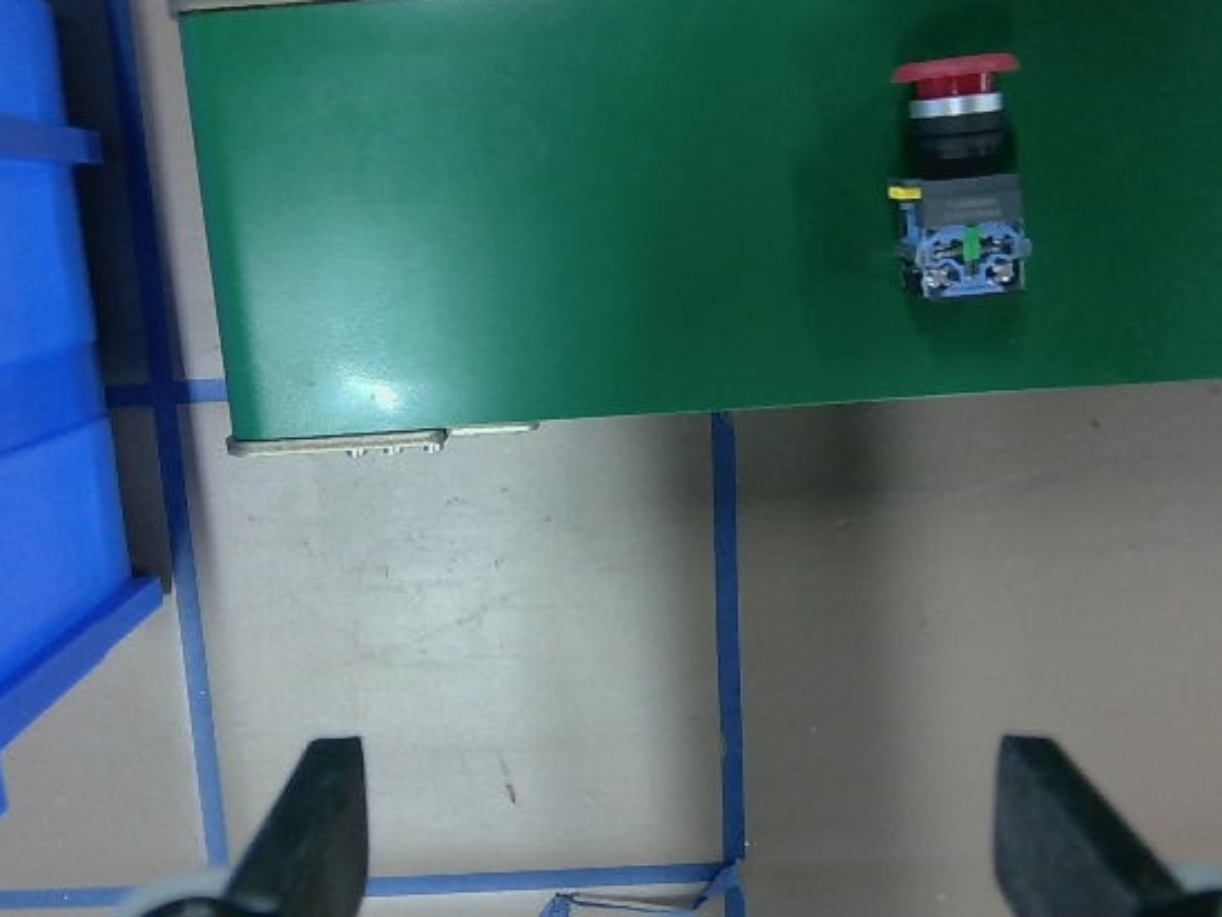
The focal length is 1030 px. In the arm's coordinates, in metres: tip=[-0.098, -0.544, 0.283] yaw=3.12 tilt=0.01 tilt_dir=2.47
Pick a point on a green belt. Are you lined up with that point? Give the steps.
Green belt: pixel (605, 179)
Spot straight below the gripper: (639, 439)
Error right in the picture ≈ -0.011 m
Error up in the picture ≈ 0.106 m
Picture right, in the arm's axes = (cos(yaw), sin(yaw)) = (cos(3.12), sin(3.12)) = (-1.000, 0.022)
Picture up, in the arm's axes = (-sin(yaw), cos(yaw)) = (-0.022, -1.000)
Move = error right × picture right + error up × picture up = -0.011 × (-1.000, 0.022) + 0.106 × (-0.022, -1.000) = (0.009, -0.106) m
New position = tip + move = (-0.098, -0.544) + (0.009, -0.106) = (-0.089, -0.650) m
Length of the move = √(0.009² + (-0.106)²) = 0.106 m
Lined up (within 0.02 m)? 0.106 ≥ 0.02, so no
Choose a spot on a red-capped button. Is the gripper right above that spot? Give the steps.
Red-capped button: pixel (959, 179)
Spot straight below the gripper: (639, 439)
Error right in the picture ≈ 0.108 m
Error up in the picture ≈ 0.101 m
Picture right, in the arm's axes = (cos(yaw), sin(yaw)) = (cos(3.12), sin(3.12)) = (-1.000, 0.022)
Picture up, in the arm's axes = (-sin(yaw), cos(yaw)) = (-0.022, -1.000)
Move = error right × picture right + error up × picture up = 0.108 × (-1.000, 0.022) + 0.101 × (-0.022, -1.000) = (-0.110, -0.099) m
New position = tip + move = (-0.098, -0.544) + (-0.110, -0.099) = (-0.208, -0.643) m
Length of the move = √((-0.110)² + (-0.099)²) = 0.148 m
Lined up (within 0.02 m)? 0.148 ≥ 0.02, so no
